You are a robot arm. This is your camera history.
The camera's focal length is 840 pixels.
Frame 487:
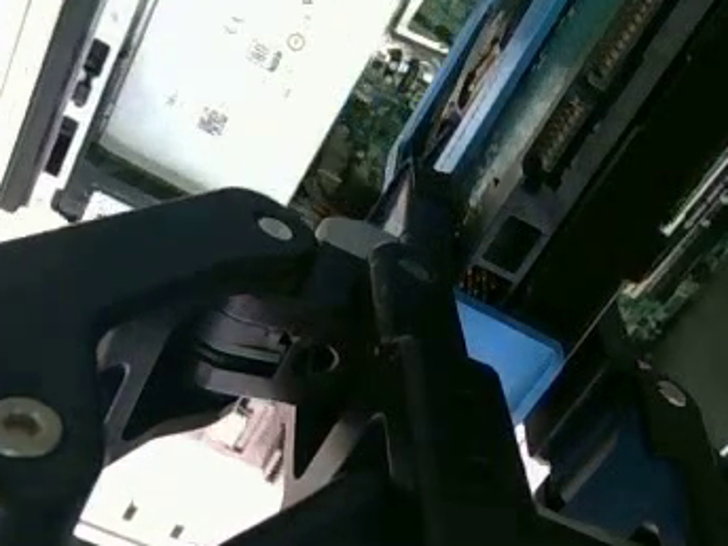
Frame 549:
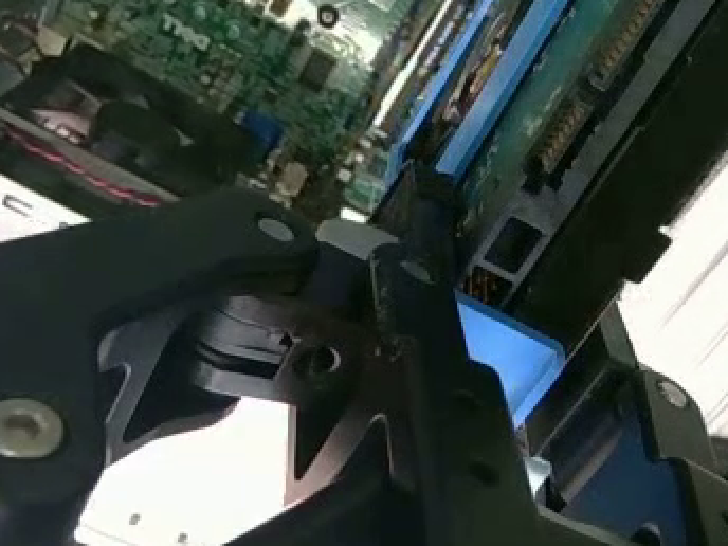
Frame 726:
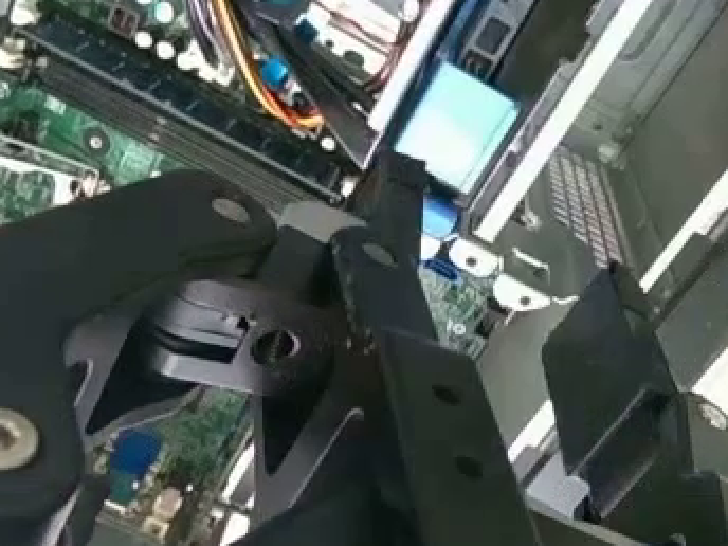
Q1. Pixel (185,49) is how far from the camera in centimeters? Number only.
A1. 34.3

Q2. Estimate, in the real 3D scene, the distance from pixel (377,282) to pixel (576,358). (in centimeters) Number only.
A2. 4.6

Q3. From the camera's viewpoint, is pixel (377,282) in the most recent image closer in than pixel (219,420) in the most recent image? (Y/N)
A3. Y.

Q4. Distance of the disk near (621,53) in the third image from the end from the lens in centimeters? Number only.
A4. 11.3

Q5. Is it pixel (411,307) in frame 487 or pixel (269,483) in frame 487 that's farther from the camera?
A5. pixel (269,483) in frame 487

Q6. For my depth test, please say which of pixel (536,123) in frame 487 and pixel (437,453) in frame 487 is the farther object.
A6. pixel (536,123) in frame 487

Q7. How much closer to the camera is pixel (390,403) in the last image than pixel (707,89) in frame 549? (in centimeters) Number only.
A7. 2.9

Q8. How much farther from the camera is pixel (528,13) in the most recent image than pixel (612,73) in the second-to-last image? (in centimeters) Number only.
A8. 8.1

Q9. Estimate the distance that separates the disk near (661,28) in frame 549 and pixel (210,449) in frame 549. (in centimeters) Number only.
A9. 56.8

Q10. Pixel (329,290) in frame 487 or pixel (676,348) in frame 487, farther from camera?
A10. pixel (676,348) in frame 487

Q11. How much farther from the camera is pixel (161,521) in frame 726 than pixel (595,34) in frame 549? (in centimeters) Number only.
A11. 31.8

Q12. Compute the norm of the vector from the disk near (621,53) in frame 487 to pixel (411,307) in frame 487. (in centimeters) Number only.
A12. 4.6

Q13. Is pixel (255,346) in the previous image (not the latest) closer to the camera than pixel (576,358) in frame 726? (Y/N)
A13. Y.

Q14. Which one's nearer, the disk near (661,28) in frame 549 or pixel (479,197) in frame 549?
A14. disk near (661,28) in frame 549

